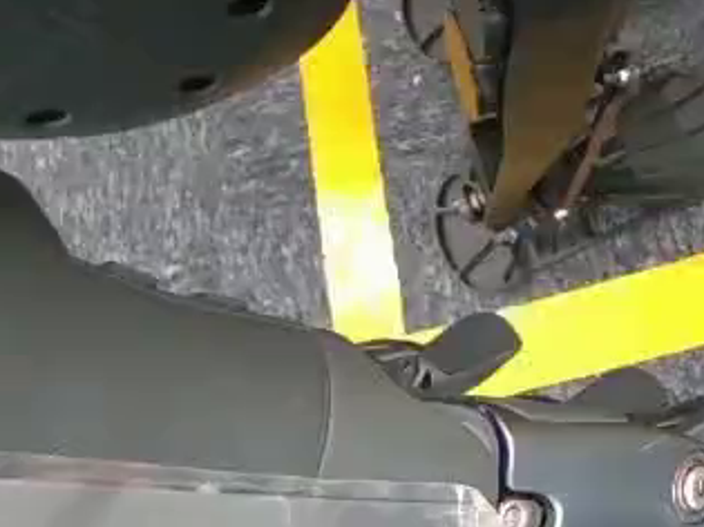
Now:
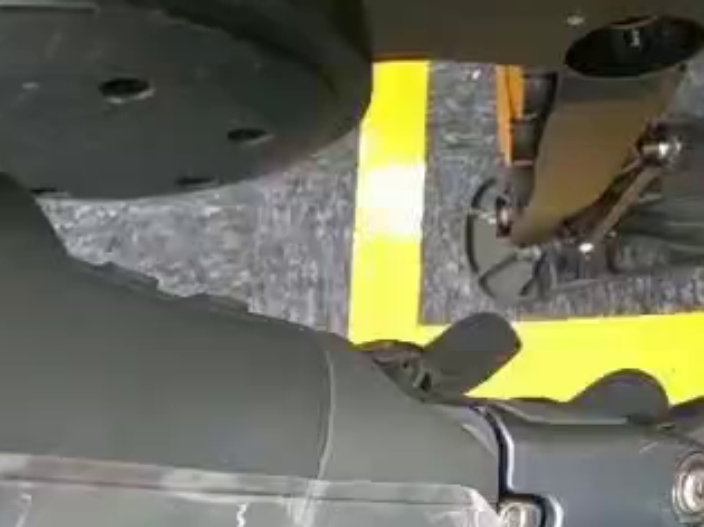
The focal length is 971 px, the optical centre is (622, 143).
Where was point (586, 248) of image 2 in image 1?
[561, 215]
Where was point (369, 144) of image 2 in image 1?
[323, 163]
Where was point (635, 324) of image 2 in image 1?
[621, 285]
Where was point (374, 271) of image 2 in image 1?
[351, 293]
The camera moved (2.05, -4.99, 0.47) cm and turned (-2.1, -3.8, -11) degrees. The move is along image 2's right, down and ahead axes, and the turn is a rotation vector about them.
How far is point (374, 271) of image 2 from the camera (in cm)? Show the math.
Match in image 1: (351, 293)
Lens distortion: small
Corrected for the turn = (351, 293) rotated by (2.1, 3.8, 11) degrees = (400, 208)
Disparity in y = 208 − 271 = -63 px
Pixels from centre = 208 − 143 = 65 px
Depth = (focal length × move down − pixels from centre × move ahead) / disparity = (971 × (-4.99) − 65 × 0.47) / (-63) = (-4845.29 − 30.55) / (-63) = -4875.84 / (-63) = 77.4 cm
